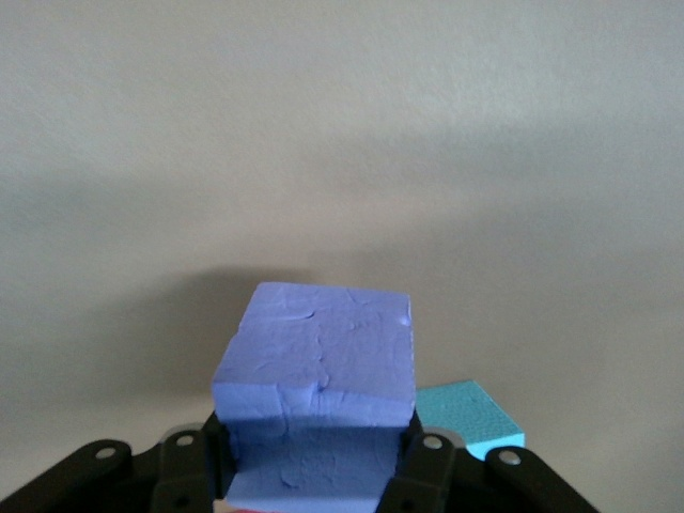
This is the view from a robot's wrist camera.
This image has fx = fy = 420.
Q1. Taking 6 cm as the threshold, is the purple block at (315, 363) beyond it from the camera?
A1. Yes

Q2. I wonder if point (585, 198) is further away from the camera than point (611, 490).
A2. No

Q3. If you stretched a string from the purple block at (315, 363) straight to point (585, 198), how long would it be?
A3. Estimated: 23.0 cm.

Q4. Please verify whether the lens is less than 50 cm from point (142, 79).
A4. Yes

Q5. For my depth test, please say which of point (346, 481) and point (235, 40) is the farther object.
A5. I think point (235, 40).

